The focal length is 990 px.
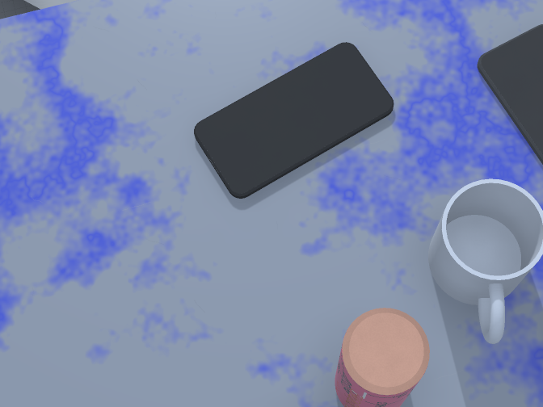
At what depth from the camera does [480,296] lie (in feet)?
2.326

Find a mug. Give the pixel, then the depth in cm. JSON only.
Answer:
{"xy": [487, 245], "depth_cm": 74.4}

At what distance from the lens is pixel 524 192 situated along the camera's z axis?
0.682 metres

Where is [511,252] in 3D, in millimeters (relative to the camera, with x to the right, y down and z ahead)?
(181, 37, 742)

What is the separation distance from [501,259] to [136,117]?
0.306 meters

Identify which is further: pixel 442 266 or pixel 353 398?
pixel 442 266

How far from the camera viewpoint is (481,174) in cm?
76.7

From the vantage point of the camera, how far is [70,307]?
74.2cm

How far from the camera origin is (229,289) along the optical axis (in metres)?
0.743

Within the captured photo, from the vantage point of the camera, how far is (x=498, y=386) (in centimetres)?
71.4

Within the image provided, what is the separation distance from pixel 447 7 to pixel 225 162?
229 mm

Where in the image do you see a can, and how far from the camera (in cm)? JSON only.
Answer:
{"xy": [380, 359], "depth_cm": 58.8}

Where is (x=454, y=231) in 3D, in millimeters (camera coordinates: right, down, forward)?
(140, 21, 748)

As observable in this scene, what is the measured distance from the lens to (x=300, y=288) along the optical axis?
2.432 feet

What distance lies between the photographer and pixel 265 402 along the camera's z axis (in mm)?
715

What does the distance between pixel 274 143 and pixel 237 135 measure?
29 millimetres

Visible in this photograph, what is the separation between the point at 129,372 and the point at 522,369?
28.7cm
